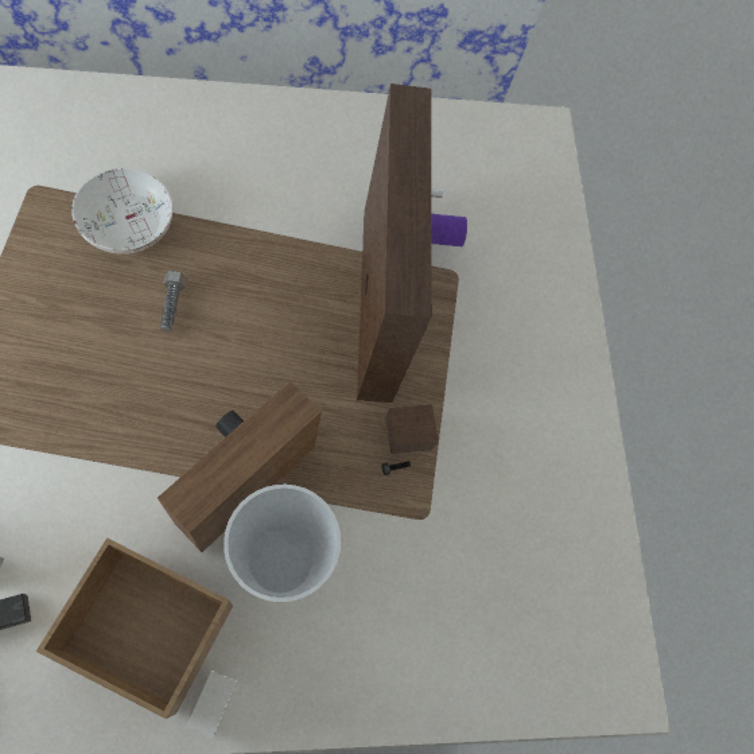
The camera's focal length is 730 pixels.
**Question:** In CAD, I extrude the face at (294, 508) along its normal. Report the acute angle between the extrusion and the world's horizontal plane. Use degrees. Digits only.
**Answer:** 7

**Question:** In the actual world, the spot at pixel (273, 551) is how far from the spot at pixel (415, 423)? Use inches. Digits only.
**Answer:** 7

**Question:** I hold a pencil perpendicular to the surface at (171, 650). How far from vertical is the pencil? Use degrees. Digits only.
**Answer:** 0

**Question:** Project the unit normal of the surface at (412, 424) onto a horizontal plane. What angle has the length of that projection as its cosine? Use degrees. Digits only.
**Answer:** 90

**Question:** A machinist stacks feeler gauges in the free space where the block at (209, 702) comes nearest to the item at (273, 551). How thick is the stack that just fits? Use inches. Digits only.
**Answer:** 3

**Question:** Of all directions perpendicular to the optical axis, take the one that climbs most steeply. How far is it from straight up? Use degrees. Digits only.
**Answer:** 67

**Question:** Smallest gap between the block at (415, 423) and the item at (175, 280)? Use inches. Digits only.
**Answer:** 9

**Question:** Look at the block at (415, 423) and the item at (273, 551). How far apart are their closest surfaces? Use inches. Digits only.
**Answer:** 4

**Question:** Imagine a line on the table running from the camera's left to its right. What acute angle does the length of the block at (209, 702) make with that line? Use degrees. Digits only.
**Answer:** 69

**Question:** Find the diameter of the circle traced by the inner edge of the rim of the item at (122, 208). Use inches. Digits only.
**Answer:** 4

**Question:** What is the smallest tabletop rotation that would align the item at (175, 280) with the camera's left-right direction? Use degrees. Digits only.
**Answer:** 86

